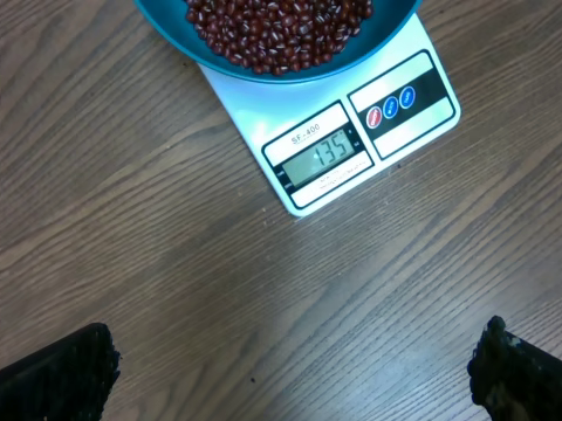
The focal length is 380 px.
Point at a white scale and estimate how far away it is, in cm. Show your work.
Position in the image: (330, 128)
Opposite edges: (249, 145), (428, 39)
Size in the image = sqrt((428 - 249)^2 + (145 - 39)^2) = 208 px
Actual size ≈ 15.2 cm
Distance = focal length * actual size / size in the image = 380 * 15.2 / 208 = 27.8 cm
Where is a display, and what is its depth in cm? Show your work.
Position in the image: (330, 151)
Opposite edges: (288, 177), (349, 139)
Size in the image = sqrt((349 - 288)^2 + (177 - 139)^2) = 72 px
Actual size ≈ 5.3 cm
Distance = focal length * actual size / size in the image = 380 * 5.3 / 72 = 28.0 cm
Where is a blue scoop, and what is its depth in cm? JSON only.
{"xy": [388, 25], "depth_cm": 21.4}
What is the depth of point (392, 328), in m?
0.321
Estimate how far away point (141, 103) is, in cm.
28.8
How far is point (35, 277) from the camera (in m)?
0.297
